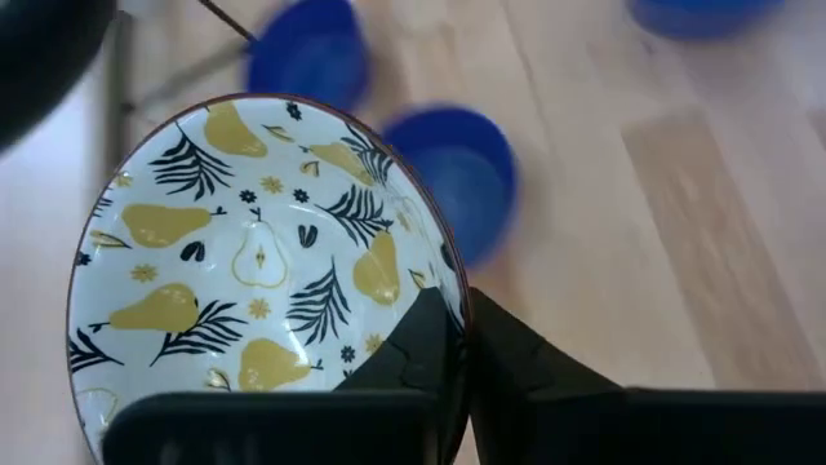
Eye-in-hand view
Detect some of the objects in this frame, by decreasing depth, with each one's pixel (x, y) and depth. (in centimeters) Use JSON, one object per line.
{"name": "blue cup", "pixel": [315, 49], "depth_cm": 38.9}
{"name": "blue cup", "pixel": [466, 163], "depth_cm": 30.5}

